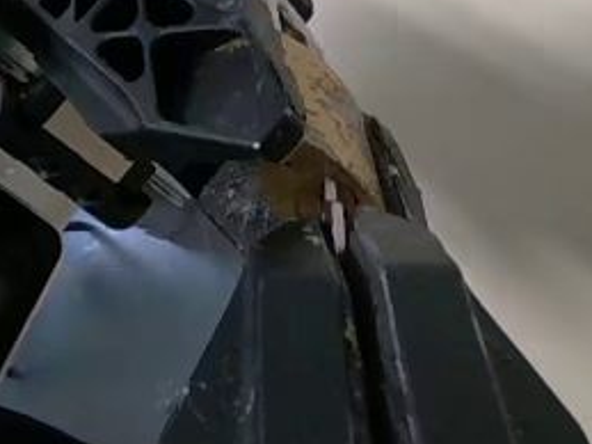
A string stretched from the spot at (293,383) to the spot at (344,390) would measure 0.4 cm.
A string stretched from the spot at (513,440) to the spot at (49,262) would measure 13.1 cm.
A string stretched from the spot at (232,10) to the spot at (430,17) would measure 18.6 cm.
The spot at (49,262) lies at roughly 17.9 cm from the camera.
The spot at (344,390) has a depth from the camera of 6.6 cm.
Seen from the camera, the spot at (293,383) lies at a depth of 6.5 cm.
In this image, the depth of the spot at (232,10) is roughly 10.6 cm.
